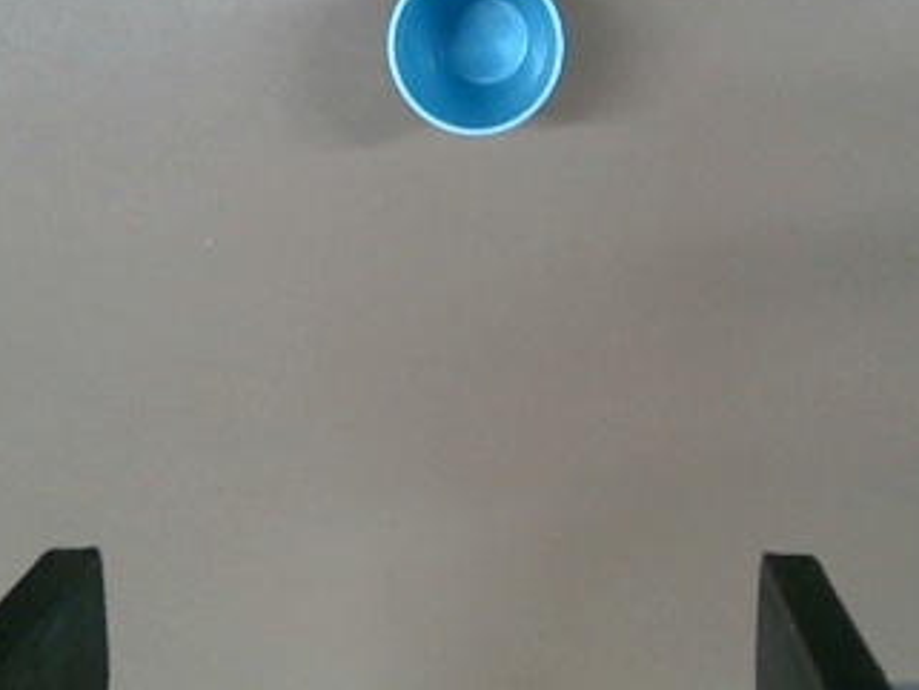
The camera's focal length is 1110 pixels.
What is the up/down distance the TCP must travel in the tool frame to align with the blue cup? Answer: 10.7 centimetres up in the wrist view.
Report the distance the blue cup lies ahead of the fingertips along the gripper's heading. Answer: Around 42.7 centimetres to go.
